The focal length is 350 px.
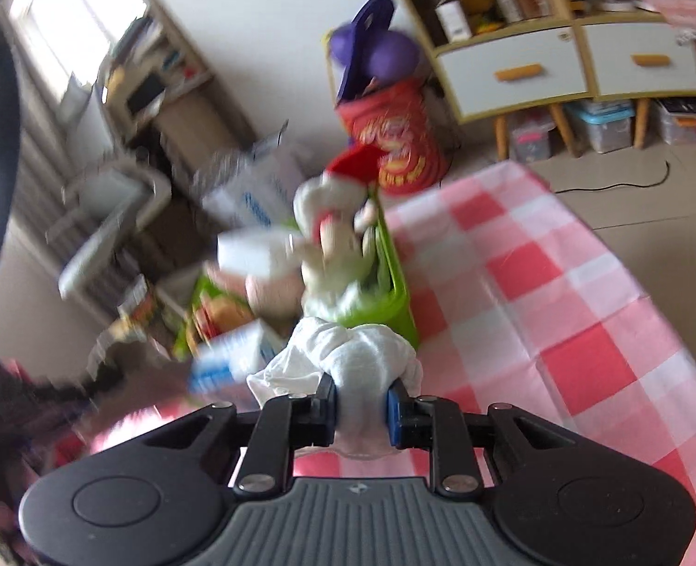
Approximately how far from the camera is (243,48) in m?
1.018

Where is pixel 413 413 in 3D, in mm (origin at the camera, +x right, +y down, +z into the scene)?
(19, 37, 94)

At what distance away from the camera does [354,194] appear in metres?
0.340

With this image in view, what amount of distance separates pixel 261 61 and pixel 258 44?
7.2 cm

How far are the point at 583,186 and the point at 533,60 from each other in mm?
341

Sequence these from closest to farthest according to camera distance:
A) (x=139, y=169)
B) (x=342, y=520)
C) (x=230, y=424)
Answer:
(x=342, y=520) → (x=230, y=424) → (x=139, y=169)

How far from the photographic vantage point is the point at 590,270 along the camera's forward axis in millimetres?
233

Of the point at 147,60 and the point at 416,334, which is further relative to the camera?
the point at 147,60

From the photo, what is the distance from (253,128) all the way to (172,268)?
0.831 metres

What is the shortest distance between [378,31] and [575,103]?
22.87 inches

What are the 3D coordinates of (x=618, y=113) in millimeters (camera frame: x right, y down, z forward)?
(729, -479, 642)

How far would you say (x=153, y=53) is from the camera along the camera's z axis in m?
1.100

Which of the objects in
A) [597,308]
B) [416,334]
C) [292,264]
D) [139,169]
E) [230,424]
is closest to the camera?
[230,424]

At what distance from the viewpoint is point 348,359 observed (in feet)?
0.424

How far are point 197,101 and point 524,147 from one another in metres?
1.211

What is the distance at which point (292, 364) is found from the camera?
14.4 centimetres

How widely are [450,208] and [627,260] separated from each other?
0.457 meters

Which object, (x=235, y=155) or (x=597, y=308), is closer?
(x=597, y=308)

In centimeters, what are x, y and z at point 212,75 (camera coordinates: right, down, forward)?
(-54.2, -83.2, 112.4)

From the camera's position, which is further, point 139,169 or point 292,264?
point 139,169

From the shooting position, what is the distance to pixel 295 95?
3.728 ft

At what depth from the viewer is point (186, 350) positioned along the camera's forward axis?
1.113ft

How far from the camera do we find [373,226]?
307 mm
